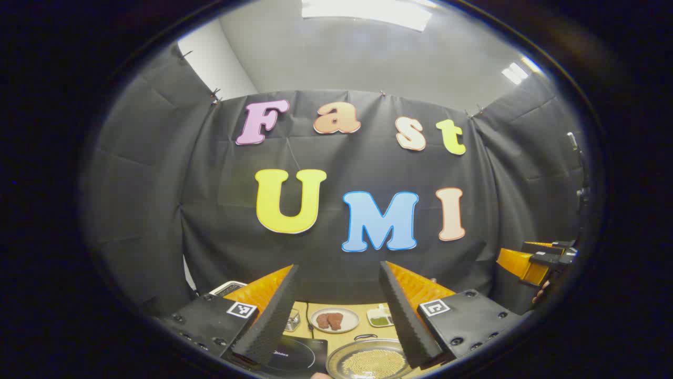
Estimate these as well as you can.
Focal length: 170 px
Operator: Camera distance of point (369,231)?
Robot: roughly 745 millimeters
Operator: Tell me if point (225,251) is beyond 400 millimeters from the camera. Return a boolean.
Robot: true
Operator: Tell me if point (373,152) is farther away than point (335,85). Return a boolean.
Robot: false
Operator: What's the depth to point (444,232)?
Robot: roughly 741 millimeters
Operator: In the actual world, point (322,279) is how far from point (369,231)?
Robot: roughly 356 millimeters
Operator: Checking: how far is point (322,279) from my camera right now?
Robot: roughly 711 millimeters
